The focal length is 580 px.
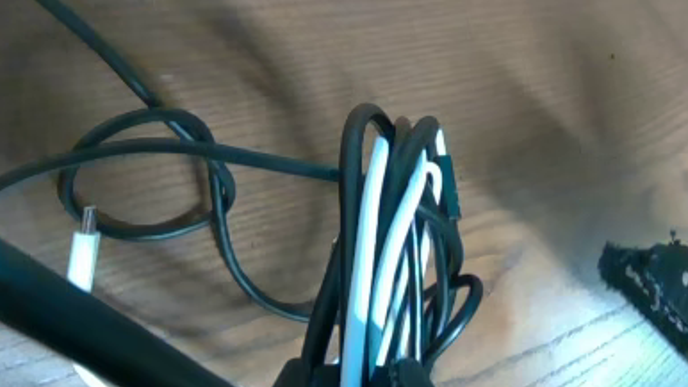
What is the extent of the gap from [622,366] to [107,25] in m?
0.379

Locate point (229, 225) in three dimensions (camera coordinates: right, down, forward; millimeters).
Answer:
(-49, 14, 249)

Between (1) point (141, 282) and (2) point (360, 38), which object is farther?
(2) point (360, 38)

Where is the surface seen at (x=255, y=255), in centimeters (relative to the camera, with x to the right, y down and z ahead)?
(-3.8, 2.7, 25.4)

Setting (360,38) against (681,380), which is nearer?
(360,38)

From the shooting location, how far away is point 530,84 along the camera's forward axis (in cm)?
36.5

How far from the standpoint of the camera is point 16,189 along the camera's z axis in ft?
0.676

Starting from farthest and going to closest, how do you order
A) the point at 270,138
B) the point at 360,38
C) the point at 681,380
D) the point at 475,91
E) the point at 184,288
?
the point at 681,380 > the point at 475,91 > the point at 360,38 > the point at 270,138 > the point at 184,288

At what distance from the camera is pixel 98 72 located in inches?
8.84

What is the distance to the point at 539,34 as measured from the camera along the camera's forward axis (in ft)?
1.231

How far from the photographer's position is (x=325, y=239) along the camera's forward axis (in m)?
0.274

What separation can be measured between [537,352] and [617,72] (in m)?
0.217

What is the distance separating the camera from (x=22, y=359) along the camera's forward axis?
202mm

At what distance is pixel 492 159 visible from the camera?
34.1 centimetres

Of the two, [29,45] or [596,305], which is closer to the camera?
[29,45]

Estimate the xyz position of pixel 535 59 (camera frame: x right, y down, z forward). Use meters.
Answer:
(0.124, -0.086, 0.371)

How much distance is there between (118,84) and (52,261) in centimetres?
7.2

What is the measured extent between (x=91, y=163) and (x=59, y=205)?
0.064 feet

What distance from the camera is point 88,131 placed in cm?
22.1

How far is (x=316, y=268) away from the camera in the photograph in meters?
0.270

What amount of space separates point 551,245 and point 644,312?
68 millimetres

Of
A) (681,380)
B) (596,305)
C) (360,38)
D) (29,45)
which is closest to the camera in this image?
(29,45)

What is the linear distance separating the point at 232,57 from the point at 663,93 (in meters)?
0.366
